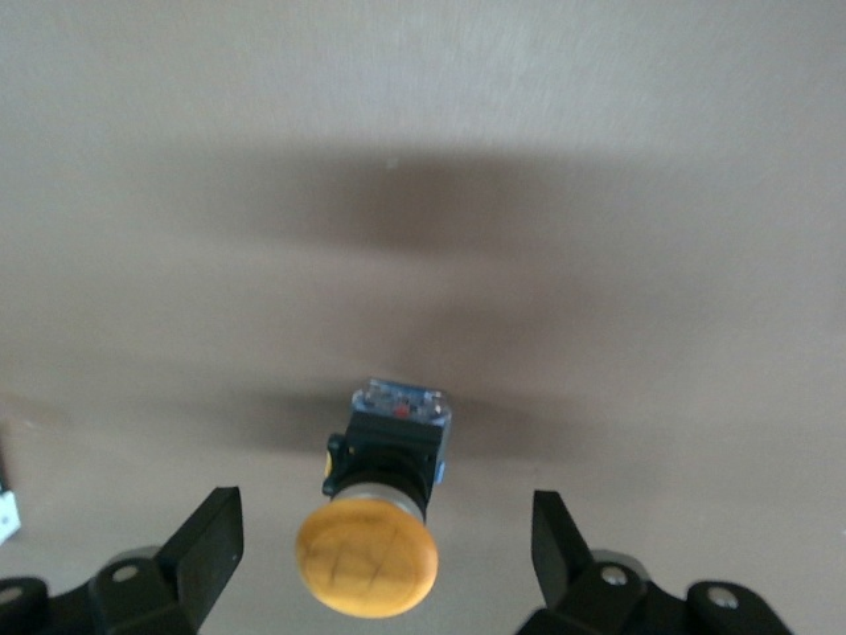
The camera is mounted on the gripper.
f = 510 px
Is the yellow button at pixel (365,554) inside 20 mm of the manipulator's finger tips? No
